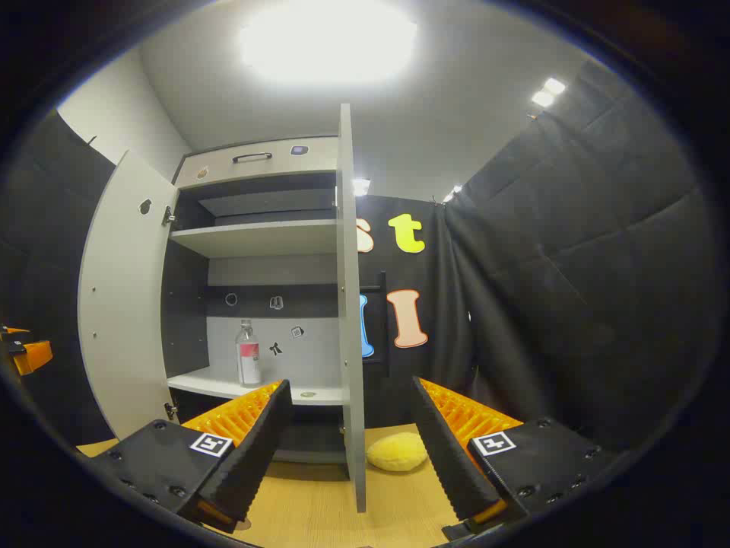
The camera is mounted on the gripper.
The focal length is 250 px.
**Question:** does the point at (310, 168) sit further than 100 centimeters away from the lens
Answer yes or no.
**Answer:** No

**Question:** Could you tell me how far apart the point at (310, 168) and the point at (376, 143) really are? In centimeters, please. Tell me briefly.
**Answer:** The real-world distance between the point at (310, 168) and the point at (376, 143) is approximately 185.1 centimeters.

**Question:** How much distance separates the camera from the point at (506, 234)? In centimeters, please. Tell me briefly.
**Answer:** Relative to the camera, the point at (506, 234) sits at a depth of 91.7 centimeters.

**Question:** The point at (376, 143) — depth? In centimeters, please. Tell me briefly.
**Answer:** In this image, the depth of the point at (376, 143) is roughly 206.4 centimeters.

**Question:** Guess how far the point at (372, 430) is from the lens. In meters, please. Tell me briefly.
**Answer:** The distance between the lens and the point at (372, 430) is 0.929 meters.

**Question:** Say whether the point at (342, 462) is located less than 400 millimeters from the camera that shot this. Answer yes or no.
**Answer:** No

